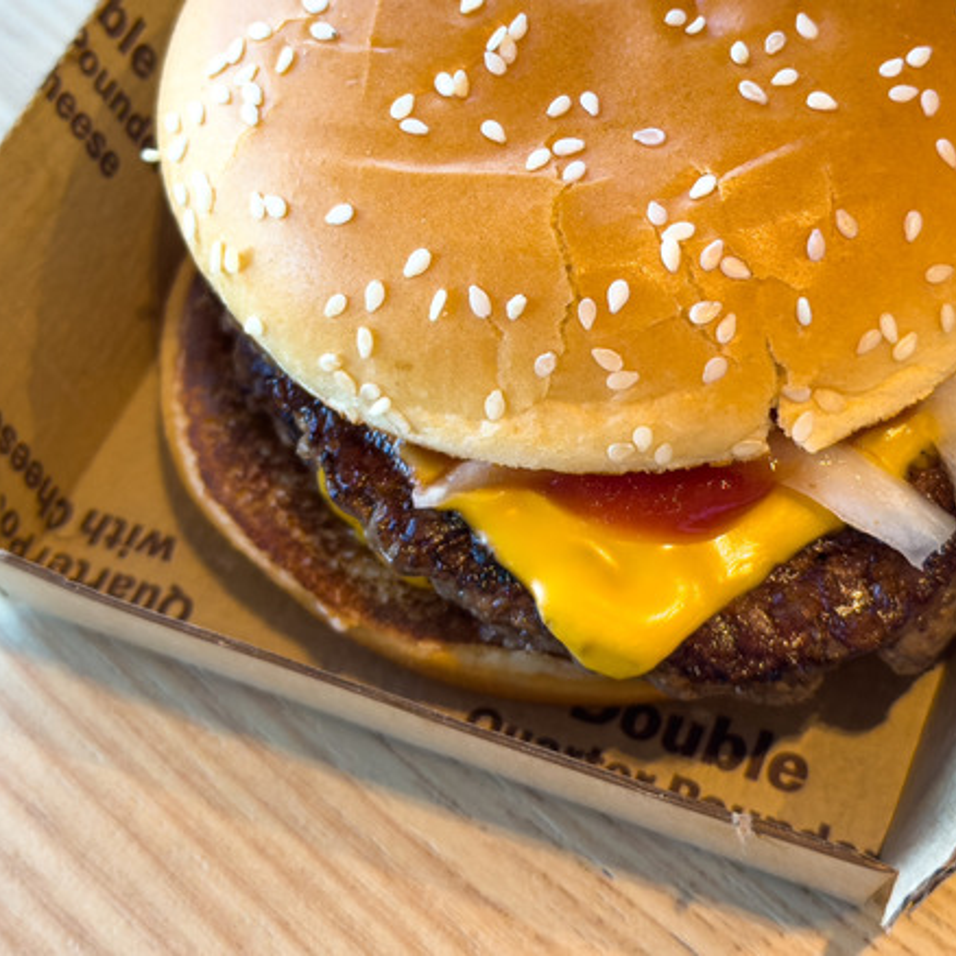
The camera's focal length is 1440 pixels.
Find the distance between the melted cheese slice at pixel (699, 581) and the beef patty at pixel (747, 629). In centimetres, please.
Around 1.0cm.
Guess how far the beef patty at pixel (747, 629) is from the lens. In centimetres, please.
It's roughly 16.4cm from the lens.
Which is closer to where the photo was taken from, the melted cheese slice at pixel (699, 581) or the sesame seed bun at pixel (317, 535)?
The melted cheese slice is closer to the camera.
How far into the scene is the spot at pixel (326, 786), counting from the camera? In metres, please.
Looks like 0.181m.
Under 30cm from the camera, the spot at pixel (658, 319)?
yes
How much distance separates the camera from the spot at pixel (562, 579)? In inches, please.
6.3in from the camera.
